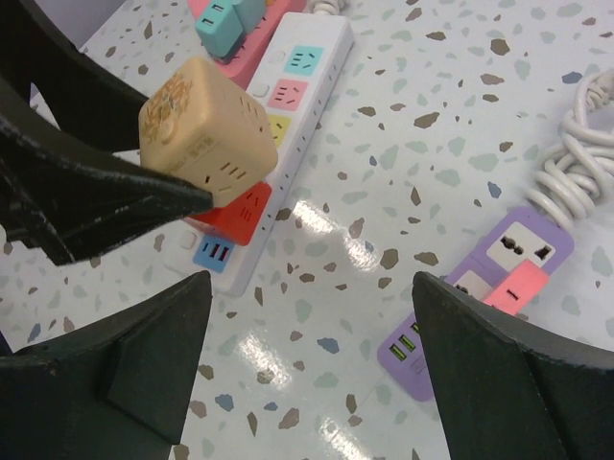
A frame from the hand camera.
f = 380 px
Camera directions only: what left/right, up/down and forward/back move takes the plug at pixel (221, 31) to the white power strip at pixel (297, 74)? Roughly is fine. Right 3 in; down 2 in; forward 0 in
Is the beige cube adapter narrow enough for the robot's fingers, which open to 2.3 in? No
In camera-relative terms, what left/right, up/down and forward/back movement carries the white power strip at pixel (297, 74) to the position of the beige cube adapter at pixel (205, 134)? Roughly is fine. Left 1 in; down 4 in; back 7 in
